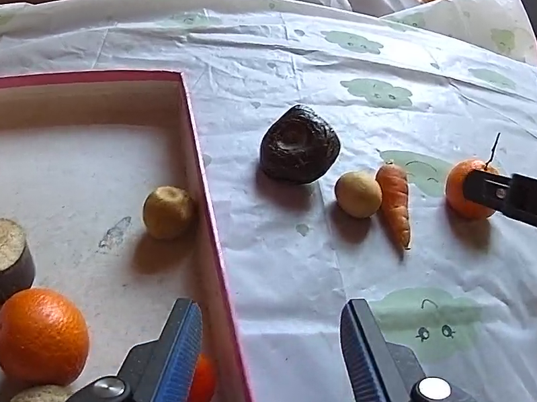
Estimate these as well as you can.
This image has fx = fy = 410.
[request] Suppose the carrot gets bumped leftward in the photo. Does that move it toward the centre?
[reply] yes
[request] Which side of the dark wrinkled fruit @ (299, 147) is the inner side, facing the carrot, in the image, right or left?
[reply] right
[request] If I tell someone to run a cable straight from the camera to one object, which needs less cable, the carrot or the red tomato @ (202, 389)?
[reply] the red tomato
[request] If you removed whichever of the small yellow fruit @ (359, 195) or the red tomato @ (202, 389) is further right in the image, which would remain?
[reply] the red tomato
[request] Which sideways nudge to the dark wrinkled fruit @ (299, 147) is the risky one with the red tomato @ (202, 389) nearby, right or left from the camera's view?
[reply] left
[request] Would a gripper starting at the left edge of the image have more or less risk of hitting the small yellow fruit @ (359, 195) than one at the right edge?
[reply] less
